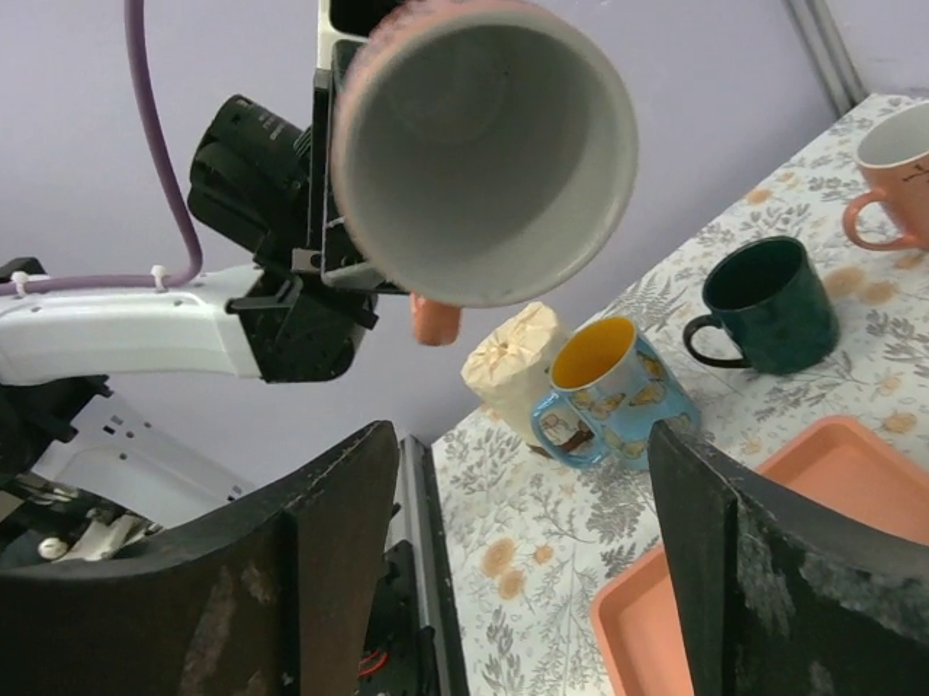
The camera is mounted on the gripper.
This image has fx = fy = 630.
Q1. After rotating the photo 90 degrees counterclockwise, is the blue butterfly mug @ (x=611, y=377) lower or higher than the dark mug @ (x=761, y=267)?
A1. lower

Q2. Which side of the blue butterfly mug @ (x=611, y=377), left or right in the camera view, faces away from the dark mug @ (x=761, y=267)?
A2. left

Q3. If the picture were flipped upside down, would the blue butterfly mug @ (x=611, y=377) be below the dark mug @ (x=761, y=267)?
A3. no

